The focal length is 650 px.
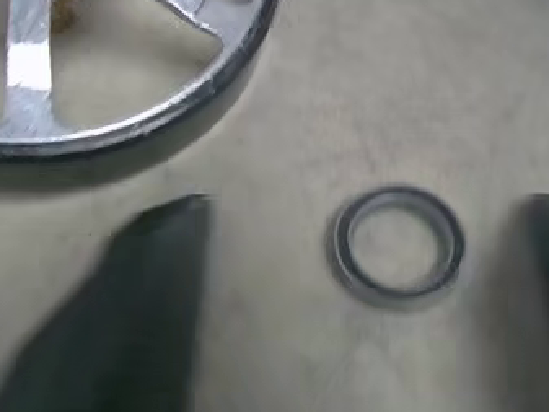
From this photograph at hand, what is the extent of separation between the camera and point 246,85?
0.366 ft

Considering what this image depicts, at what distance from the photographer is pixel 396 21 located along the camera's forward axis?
11.9 centimetres

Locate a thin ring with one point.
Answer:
[396,246]

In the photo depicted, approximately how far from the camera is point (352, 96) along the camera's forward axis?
0.112 m

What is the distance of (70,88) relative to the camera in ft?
0.376

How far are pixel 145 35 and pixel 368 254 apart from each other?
5.9 cm

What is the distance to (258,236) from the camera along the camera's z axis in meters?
0.101

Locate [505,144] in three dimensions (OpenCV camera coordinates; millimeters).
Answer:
(39, -11, 107)

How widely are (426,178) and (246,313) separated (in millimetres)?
36

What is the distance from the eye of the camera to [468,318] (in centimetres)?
9.4

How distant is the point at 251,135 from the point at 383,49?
0.099 feet

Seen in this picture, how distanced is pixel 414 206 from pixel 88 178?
5.2 cm

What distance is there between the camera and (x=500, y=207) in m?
0.102

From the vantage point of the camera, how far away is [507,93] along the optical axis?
0.111 m

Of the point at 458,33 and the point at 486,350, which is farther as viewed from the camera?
the point at 458,33

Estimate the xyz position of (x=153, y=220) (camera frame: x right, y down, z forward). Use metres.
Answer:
(-0.019, 0.002, 0.101)

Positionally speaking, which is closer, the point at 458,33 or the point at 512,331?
the point at 512,331
